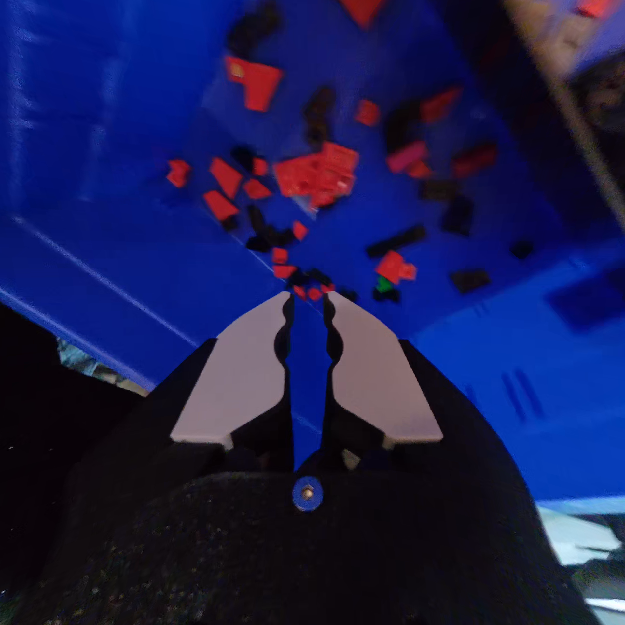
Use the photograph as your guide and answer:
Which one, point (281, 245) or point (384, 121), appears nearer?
point (384, 121)

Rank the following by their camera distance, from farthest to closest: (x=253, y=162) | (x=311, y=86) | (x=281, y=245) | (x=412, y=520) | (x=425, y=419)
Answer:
1. (x=281, y=245)
2. (x=253, y=162)
3. (x=311, y=86)
4. (x=425, y=419)
5. (x=412, y=520)

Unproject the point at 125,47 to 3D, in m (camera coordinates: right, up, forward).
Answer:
(-0.059, 0.084, 0.083)

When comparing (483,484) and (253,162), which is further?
(253,162)

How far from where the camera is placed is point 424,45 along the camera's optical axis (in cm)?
10.0

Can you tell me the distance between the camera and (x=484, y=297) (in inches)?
6.15

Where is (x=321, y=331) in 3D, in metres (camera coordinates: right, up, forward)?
(0.007, -0.014, 0.187)

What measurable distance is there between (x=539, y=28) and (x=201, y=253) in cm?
16.5

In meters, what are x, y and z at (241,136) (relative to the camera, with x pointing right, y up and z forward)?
(-0.036, 0.089, 0.133)

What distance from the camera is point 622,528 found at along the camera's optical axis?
1.175 m

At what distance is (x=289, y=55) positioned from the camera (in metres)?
0.110

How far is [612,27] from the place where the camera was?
0.289 feet

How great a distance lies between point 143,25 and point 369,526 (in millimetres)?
146

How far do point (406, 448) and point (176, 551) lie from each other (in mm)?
49

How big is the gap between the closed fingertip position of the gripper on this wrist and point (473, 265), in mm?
93

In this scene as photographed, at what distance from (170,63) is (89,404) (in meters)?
0.233

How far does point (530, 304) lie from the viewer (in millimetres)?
134

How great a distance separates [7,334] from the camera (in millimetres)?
188

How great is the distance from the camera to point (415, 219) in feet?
0.455

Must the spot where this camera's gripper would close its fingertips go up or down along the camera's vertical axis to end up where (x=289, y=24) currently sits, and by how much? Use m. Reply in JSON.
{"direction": "up", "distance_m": 0.106}

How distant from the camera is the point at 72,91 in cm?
8.1

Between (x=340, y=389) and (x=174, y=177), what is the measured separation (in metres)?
0.152

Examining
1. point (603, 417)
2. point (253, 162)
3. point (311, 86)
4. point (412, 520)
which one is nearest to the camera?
point (412, 520)

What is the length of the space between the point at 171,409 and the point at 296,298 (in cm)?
12.3

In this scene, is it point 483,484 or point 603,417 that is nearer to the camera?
point 483,484

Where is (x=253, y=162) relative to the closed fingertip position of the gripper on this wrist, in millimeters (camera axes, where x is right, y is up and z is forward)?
(-29, 69, -8)

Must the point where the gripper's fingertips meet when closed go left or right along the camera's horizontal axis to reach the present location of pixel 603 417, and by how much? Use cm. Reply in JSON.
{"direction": "right", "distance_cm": 10.4}
